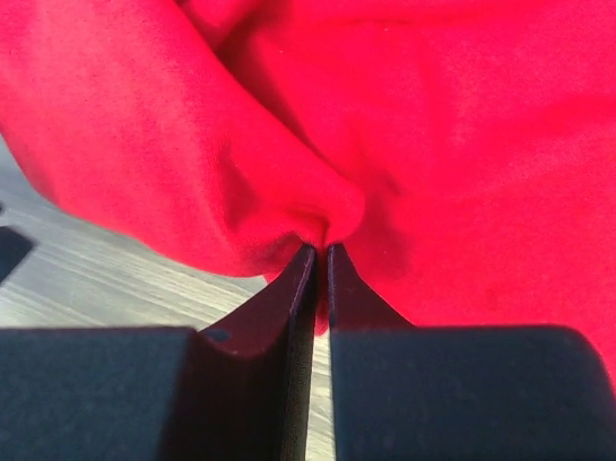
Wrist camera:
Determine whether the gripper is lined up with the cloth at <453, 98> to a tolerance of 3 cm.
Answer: nope
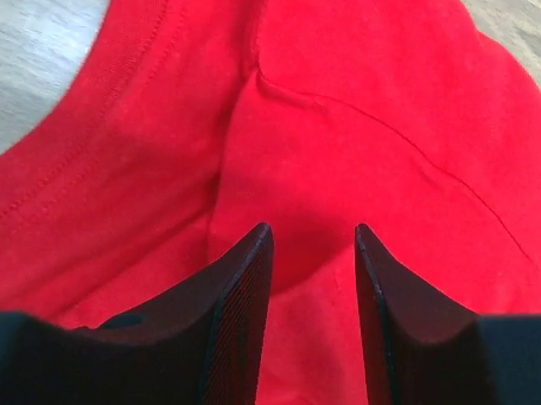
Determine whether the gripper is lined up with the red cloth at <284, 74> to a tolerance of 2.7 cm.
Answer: yep
